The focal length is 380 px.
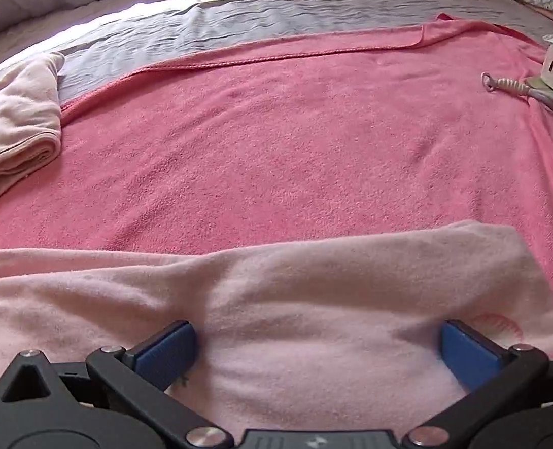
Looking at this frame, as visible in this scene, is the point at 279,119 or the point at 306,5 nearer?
the point at 279,119

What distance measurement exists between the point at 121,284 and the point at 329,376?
0.293 ft

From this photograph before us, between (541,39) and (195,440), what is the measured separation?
0.803 meters

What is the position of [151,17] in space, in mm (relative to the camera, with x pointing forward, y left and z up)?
(515, 205, 325)

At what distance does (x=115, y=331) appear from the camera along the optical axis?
0.447 ft

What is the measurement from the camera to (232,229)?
0.668ft

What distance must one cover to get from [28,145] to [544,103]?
48.2cm

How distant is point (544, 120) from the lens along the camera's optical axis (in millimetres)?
284

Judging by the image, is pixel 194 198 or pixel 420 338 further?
pixel 194 198

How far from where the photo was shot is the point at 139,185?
0.760ft

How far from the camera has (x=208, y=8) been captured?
53.1 centimetres

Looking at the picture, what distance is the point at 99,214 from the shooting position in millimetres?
217

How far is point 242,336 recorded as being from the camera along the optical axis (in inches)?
5.32

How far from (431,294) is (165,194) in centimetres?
16.2

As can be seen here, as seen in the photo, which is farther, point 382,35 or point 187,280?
point 382,35

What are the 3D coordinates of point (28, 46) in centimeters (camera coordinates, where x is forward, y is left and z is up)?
(50.3, 44.2, 30.8)

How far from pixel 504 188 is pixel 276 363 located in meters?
0.192

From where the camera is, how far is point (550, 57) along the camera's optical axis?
12.69 inches

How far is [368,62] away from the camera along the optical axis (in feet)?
1.226

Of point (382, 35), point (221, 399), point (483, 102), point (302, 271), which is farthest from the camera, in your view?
point (382, 35)

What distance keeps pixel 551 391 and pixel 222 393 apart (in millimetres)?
103

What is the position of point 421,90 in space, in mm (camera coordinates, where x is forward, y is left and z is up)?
(325, -134, 128)

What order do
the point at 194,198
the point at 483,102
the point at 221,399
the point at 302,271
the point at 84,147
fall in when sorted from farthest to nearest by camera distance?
1. the point at 483,102
2. the point at 84,147
3. the point at 194,198
4. the point at 302,271
5. the point at 221,399
